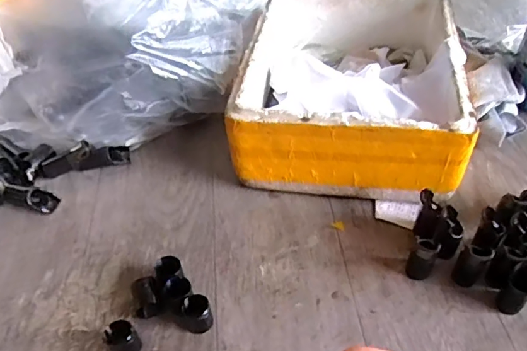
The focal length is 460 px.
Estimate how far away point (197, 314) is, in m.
0.377
